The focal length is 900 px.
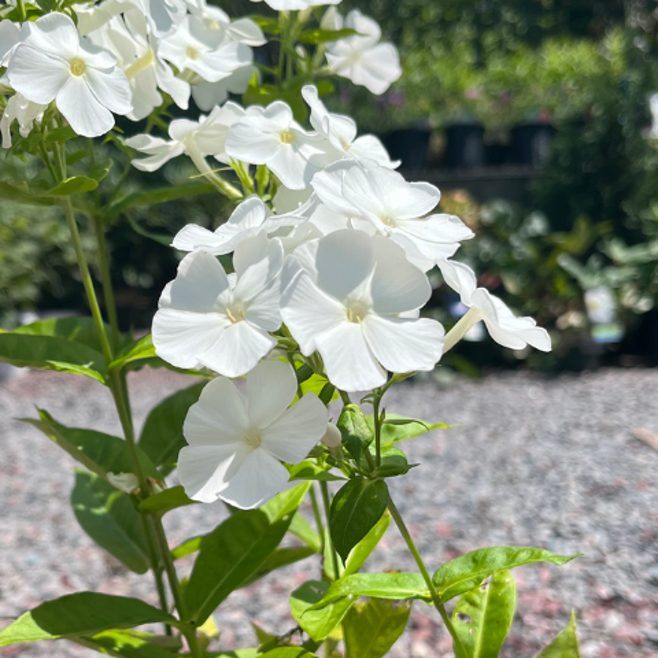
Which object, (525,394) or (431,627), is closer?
(431,627)

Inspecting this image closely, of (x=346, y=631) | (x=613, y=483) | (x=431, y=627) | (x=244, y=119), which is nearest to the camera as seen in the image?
(x=244, y=119)

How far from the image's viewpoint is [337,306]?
71cm

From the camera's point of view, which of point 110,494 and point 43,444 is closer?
point 110,494

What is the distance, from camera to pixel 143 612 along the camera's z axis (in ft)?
3.24

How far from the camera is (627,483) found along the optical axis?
3473mm

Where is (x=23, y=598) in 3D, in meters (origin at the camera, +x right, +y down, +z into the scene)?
(-0.89, 0.78, 2.53)

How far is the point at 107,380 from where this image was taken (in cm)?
101

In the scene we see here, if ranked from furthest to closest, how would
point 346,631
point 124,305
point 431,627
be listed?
point 124,305 → point 431,627 → point 346,631

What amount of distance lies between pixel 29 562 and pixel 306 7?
221 centimetres

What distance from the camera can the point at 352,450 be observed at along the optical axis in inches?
29.6

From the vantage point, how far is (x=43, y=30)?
2.68 ft

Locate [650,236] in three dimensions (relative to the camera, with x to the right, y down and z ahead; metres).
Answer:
(1.95, -0.56, 5.78)

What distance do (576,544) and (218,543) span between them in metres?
2.17

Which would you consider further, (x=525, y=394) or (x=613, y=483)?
(x=525, y=394)

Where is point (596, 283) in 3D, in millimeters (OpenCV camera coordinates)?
(1546, -261, 5447)

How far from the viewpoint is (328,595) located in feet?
2.62

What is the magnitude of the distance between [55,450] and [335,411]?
308cm

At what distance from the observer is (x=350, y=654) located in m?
1.12

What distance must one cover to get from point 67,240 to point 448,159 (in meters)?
3.14

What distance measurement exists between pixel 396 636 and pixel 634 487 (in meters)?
2.57

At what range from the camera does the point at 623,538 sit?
9.73 feet

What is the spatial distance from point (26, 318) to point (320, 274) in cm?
496
